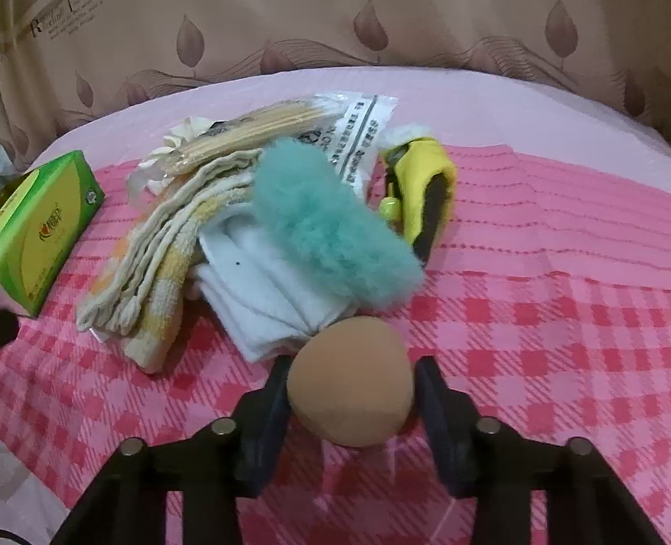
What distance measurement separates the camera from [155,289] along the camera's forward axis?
0.372 feet

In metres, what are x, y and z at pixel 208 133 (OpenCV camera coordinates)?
(-0.068, -0.073, 0.151)

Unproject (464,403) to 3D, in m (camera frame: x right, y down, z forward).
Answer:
(0.036, 0.037, 0.081)

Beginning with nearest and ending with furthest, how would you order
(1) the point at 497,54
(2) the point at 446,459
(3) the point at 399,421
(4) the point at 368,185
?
(2) the point at 446,459 → (3) the point at 399,421 → (4) the point at 368,185 → (1) the point at 497,54

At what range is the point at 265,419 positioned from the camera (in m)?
0.078

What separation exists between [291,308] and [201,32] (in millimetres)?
475

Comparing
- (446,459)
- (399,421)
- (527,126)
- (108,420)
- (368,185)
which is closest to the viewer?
(446,459)

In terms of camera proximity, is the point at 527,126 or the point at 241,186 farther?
the point at 527,126

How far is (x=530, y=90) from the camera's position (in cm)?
31.1

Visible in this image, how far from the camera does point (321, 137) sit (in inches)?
7.53

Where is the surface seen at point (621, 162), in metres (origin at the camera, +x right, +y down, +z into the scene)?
(0.286, -0.115, 0.216)

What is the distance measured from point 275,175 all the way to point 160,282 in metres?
0.061

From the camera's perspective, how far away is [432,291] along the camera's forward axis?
149 mm

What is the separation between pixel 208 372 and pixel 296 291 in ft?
0.196

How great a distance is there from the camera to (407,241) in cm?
13.3

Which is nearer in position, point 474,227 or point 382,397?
point 382,397

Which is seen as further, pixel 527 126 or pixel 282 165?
pixel 527 126

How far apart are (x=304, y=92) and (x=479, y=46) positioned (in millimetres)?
232

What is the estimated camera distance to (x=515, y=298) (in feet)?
0.461

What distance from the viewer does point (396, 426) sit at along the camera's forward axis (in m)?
0.091

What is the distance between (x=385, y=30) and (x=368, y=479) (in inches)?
17.49

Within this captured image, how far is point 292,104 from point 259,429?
0.167 meters

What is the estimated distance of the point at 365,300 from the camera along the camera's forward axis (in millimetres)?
110
